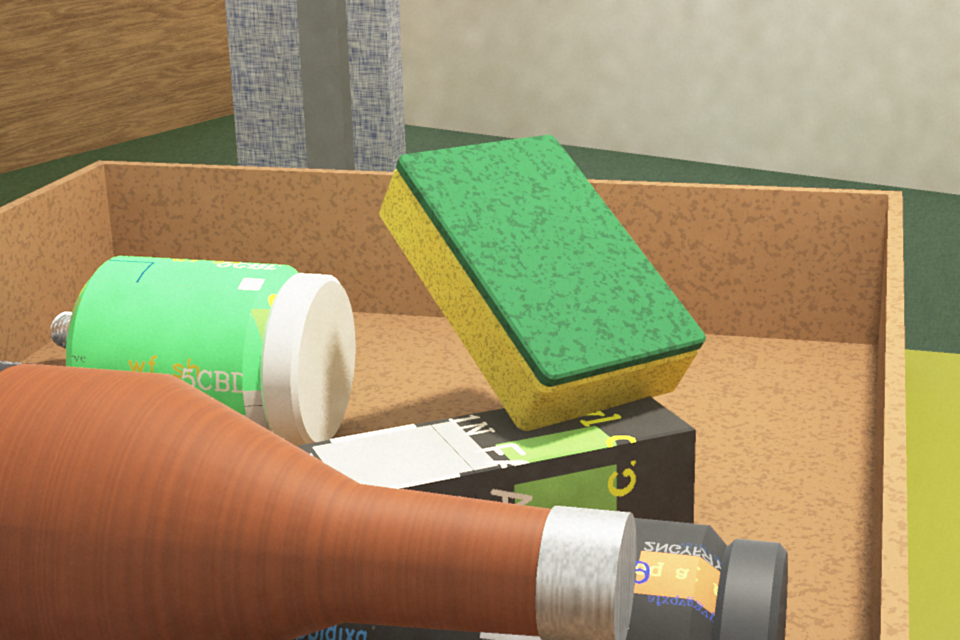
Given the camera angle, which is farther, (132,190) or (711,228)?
(132,190)

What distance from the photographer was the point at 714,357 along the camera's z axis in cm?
68.1

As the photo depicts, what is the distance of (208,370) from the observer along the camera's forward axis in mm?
558

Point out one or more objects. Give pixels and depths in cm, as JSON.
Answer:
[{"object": "sponge", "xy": [538, 279], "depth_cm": 52.4}]

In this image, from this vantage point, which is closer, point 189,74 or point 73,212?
point 73,212

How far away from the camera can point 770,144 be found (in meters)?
4.143

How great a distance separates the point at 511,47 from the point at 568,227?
4.080 metres

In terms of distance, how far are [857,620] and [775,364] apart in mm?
220

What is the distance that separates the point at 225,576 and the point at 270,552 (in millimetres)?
11

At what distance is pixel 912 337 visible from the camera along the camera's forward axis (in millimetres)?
2888

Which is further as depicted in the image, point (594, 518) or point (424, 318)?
point (424, 318)

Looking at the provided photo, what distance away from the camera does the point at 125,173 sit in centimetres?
76.2

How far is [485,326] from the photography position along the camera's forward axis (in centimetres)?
51.8

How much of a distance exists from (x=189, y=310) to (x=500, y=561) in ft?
0.897

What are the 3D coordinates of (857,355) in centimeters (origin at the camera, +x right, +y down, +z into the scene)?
(17.2, 1.6, 67.9)

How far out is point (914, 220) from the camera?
365.7 centimetres

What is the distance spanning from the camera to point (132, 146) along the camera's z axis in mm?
4670

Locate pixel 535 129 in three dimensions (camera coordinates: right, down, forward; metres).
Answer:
(0.171, -0.586, 4.586)
